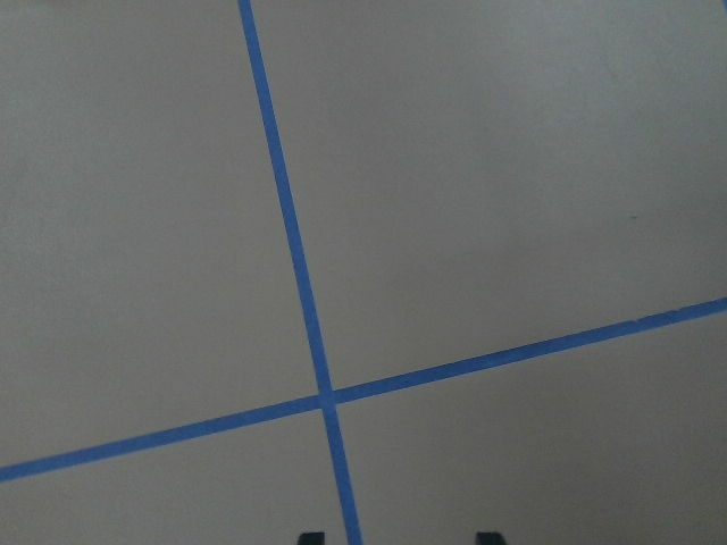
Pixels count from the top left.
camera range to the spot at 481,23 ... 45.1cm
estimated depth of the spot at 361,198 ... 42.3cm
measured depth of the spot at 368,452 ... 39.2cm
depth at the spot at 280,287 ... 41.0cm
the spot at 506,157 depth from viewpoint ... 43.1cm
